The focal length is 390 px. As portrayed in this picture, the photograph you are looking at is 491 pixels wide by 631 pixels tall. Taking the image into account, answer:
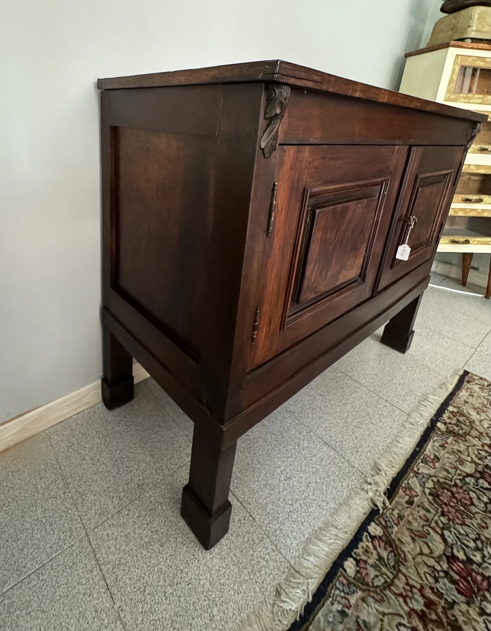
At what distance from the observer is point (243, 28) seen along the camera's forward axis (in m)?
1.06

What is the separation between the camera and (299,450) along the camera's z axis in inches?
42.9

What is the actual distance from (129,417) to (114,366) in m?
0.16

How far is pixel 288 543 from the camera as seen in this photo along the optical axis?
0.85 m

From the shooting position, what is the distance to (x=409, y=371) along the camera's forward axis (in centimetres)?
148

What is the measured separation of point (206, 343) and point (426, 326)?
1.48 metres

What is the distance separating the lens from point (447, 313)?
199cm

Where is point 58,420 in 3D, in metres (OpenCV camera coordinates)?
(-0.51, 0.29, 1.07)

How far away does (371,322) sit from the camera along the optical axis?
3.54 feet

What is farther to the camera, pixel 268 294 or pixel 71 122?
pixel 71 122

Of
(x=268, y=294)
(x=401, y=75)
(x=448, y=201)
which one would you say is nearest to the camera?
(x=268, y=294)

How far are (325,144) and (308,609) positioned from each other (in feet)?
2.72

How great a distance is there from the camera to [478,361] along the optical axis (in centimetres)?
160

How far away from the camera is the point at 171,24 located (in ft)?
2.94

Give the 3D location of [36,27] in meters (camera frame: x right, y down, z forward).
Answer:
(-0.38, -0.52, 0.71)

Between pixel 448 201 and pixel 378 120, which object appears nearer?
pixel 378 120

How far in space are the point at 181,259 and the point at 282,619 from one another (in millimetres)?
683

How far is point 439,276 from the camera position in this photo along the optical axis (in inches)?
97.7

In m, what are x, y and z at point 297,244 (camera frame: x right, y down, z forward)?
(0.09, -0.12, 0.65)

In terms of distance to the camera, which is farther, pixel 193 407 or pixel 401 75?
pixel 401 75

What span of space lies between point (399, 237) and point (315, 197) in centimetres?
46

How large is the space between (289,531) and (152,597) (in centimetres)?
31

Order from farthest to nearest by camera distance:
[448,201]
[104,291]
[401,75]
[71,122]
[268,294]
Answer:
1. [401,75]
2. [448,201]
3. [104,291]
4. [71,122]
5. [268,294]
